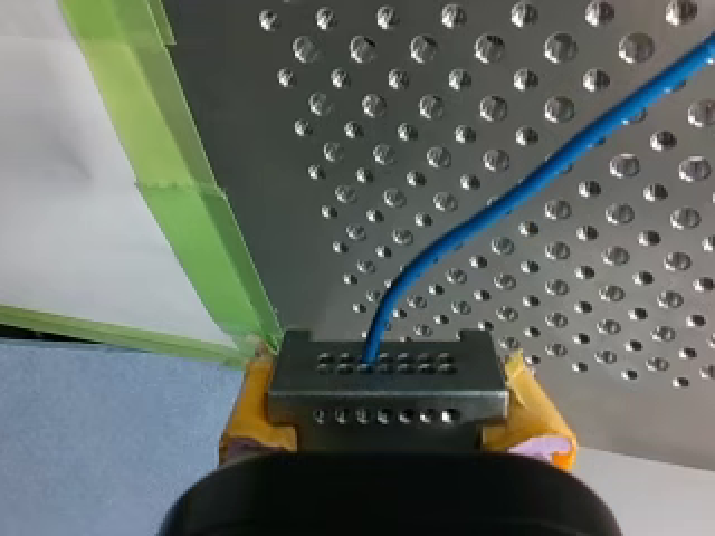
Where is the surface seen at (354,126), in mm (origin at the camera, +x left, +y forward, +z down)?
(1, 242, -51)

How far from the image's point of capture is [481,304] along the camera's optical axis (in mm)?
287

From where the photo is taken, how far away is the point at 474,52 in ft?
0.666

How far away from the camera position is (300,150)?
0.257 metres

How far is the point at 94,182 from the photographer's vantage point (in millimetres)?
318

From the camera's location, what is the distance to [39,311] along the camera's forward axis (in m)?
0.450

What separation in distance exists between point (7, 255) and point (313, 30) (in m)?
0.277

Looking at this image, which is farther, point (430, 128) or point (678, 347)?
point (678, 347)

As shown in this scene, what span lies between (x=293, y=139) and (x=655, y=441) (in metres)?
0.220

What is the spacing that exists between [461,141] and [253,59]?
0.250 ft

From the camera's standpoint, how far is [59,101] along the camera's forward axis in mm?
285

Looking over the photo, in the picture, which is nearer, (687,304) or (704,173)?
(704,173)

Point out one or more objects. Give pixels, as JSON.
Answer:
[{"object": "blue cable", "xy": [526, 188]}]

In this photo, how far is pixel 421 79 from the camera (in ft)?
0.709

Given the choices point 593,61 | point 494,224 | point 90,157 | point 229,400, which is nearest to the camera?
point 593,61

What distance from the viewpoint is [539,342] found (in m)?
0.293

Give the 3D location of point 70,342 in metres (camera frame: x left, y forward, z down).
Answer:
(0.199, 0.472, 0.052)

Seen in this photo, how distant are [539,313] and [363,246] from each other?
0.260ft
